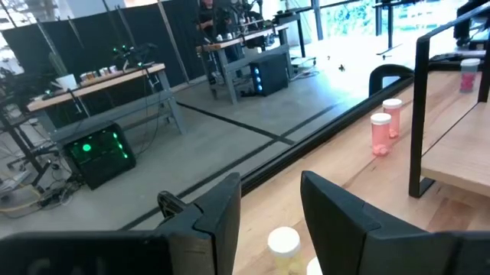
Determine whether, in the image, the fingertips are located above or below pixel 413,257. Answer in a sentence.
The fingertips appear above pixel 413,257 in the image.
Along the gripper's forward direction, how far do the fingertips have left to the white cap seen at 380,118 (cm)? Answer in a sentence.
Moving straight along its axis, the tool tip reaches the level of the white cap seen at 380,118 after 24.4 cm.
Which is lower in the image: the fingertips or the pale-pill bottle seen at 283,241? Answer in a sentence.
The pale-pill bottle seen at 283,241 is lower in the image.
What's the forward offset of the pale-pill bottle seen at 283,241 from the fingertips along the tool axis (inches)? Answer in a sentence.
The remaining forward travel before the fingers are even with the pale-pill bottle seen at 283,241 is 2.6 in.
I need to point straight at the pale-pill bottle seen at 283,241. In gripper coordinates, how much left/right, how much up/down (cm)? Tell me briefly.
Go 1.9 cm to the right and 9.1 cm down.
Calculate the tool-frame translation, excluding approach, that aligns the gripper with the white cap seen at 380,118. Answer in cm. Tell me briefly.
You'd move 17.7 cm to the right and 3.6 cm down.
